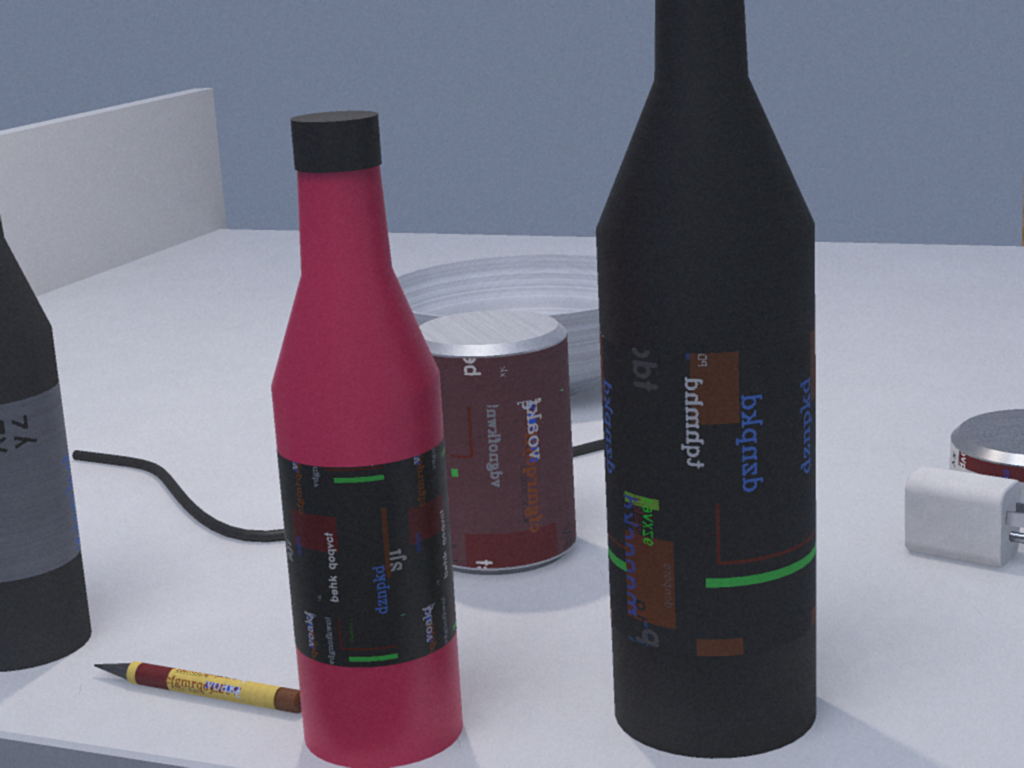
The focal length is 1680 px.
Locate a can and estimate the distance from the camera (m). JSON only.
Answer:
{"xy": [505, 438], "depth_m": 0.757}

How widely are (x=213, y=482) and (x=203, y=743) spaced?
310mm

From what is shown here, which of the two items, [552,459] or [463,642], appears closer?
[463,642]

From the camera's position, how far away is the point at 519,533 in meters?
0.770

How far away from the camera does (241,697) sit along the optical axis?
2.162 feet

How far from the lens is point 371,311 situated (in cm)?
57.4

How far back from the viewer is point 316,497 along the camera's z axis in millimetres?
583

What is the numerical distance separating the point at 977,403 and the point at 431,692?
502 mm

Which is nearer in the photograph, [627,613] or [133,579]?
[627,613]

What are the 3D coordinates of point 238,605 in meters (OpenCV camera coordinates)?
(-0.123, 0.100, 0.760)

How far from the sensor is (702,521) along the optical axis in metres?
0.578

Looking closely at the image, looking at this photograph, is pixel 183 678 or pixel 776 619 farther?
pixel 183 678

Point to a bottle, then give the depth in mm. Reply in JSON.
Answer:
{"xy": [362, 473], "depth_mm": 577}

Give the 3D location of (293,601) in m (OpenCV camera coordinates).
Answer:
(-0.079, 0.079, 0.610)

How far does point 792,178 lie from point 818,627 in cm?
21.9

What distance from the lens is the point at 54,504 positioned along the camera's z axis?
0.701 metres

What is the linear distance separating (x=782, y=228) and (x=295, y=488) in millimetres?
190

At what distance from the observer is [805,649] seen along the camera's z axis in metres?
0.607

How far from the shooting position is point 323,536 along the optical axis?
0.586 metres
